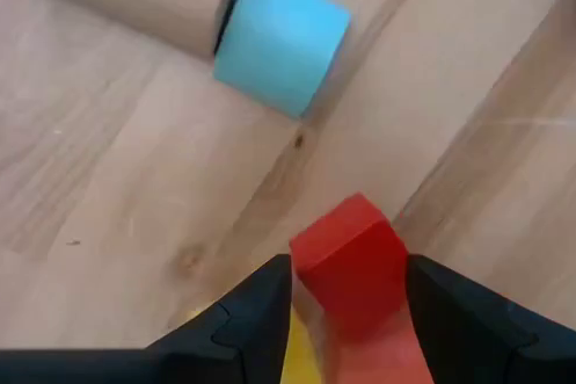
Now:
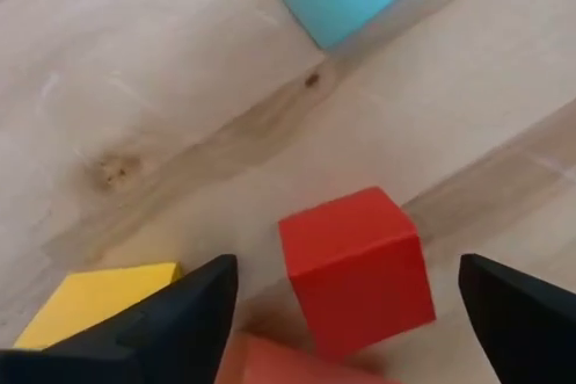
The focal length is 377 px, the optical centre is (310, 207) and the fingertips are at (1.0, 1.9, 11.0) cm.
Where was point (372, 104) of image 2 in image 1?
[350, 137]
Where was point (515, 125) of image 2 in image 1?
[470, 104]
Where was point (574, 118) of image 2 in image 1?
[518, 77]
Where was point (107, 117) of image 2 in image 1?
[172, 225]
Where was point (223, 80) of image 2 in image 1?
[237, 169]
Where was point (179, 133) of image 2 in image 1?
[222, 218]
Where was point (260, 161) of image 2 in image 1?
[285, 214]
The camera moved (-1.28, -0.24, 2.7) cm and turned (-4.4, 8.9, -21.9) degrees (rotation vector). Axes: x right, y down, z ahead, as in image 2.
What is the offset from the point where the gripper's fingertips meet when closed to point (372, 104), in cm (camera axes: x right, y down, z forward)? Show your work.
Match in image 1: (350, 137)
Lens distortion: small
Corrected for the turn = (350, 137) rotated by (4.4, -8.9, 21.9) degrees = (322, 117)
Shift in x = 322 - 372 = -50 px
Pixels from centre = 322 - 310 = 12 px
Depth = (focal length · move right - pixels from centre · move ahead) / shift = (377 · (-1.28) - 12 · 2.7) / (-50) = (-482.56 - 32.4) / (-50) = -514.96 / (-50) = 10.3 cm
Right of the camera = (x - centre x) · depth / focal length = (372 - 310) · 10.3 / 377 = 1.7 cm
Down from the camera = (y - centre y) · depth / focal length = (104 - 207) · 10.3 / 377 = -2.8 cm
Offset = (right, down, depth) - fingertips = (1.7, -2.8, 10.3) - (1.0, 1.9, 11.0) = (0.7, -4.7, -0.7) cm
Between the fingers? no
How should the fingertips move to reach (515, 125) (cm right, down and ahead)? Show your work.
Match in image 1: (470, 104)
Lens distortion: small
Corrected for the turn = (470, 104) rotated by (4.4, -8.9, 21.9) degrees = (438, 134)
Shift in x = 438 - 515 = -77 px
Pixels from centre = 438 - 310 = 128 px
Depth = (focal length · move right - pixels from centre · move ahead) / shift = (377 · (-1.28) - 128 · 2.7) / (-77) = (-482.56 - 345.6) / (-77) = -828.16 / (-77) = 10.8 cm
Right of the camera = (x - centre x) · depth / focal length = (515 - 310) · 10.8 / 377 = 5.9 cm
Down from the camera = (y - centre y) · depth / focal length = (125 - 207) · 10.8 / 377 = -2.3 cm
Offset = (right, down, depth) - fingertips = (5.9, -2.3, 10.8) - (1.0, 1.9, 11.0) = (4.9, -4.2, -0.2) cm
Between the fingers? no
